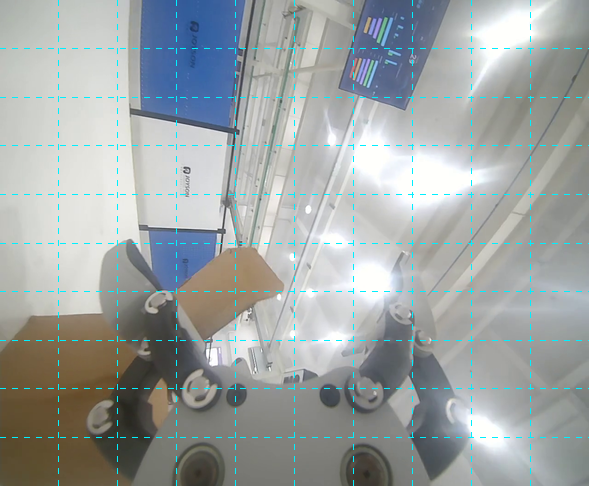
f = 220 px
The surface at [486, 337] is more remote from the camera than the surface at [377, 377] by 3.4 metres.
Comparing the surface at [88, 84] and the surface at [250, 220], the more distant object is the surface at [250, 220].
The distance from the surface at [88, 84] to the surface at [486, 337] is 5.1 metres.
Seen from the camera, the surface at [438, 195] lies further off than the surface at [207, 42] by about 1.6 metres.
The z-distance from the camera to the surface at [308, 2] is 2.5 metres.
